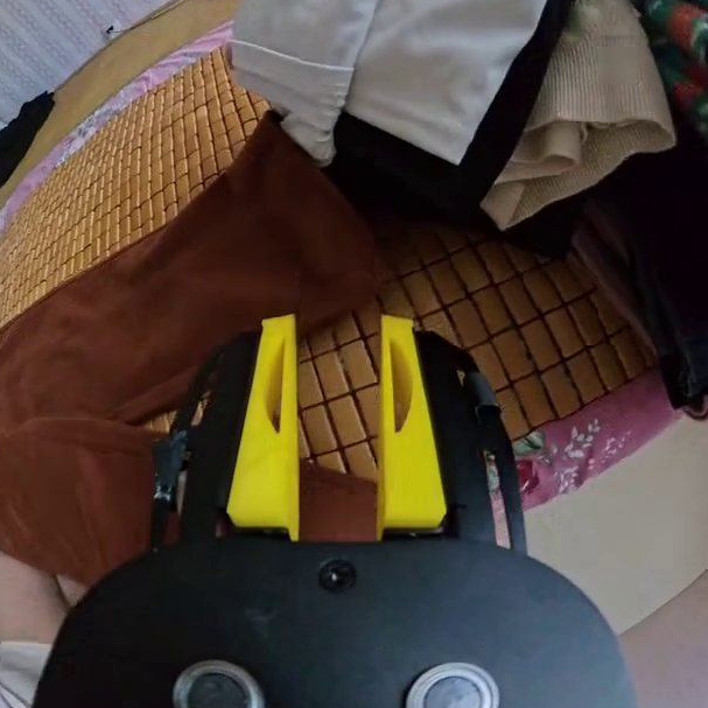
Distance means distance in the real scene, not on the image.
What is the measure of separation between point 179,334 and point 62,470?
24.2 cm

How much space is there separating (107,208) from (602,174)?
2.086 feet

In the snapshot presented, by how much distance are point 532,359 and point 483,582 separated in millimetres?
228

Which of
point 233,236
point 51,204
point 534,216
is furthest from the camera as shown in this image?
point 51,204

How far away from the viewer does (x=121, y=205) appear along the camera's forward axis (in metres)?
0.402

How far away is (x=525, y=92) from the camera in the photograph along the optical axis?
13.7cm

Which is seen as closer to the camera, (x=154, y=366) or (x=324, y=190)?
(x=324, y=190)

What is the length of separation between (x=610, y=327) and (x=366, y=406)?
21.4 cm

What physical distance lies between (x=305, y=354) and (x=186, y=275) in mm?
154

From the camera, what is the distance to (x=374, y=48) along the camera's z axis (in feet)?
0.448

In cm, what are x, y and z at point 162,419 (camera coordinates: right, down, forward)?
(-19.5, 7.1, 30.0)

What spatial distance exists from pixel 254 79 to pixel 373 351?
236 mm

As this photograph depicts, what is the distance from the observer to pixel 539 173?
0.583 feet

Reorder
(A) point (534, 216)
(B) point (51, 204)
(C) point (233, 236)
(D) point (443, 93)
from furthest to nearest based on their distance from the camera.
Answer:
(B) point (51, 204) > (C) point (233, 236) > (A) point (534, 216) > (D) point (443, 93)

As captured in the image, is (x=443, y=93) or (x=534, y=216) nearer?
(x=443, y=93)

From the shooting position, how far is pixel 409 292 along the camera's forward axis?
10.65 inches

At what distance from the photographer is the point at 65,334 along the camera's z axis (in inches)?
14.21

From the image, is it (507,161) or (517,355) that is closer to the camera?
(507,161)

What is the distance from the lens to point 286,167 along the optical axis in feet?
0.719

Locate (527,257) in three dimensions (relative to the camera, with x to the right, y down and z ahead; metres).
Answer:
(0.151, -0.080, 0.252)

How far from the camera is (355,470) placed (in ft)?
0.835

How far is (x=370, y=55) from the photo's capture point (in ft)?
0.461

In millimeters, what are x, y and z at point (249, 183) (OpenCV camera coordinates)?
(-90, -145, 248)
